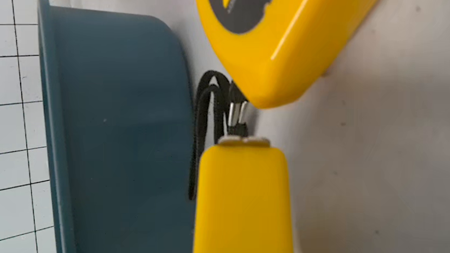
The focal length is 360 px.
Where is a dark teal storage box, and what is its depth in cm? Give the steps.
Position in the image: (116, 81)
Edges: (53, 205), (186, 195)
Size in the image = √((186 - 53)² + (205 - 195)²) = 133 px
Actual size ≈ 5.7 cm
Depth = focal length × actual size / size in the image = 360 × 5.7 / 133 = 15.4 cm
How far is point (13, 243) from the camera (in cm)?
66.8
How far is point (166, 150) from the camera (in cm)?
17.1
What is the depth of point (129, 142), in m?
0.160
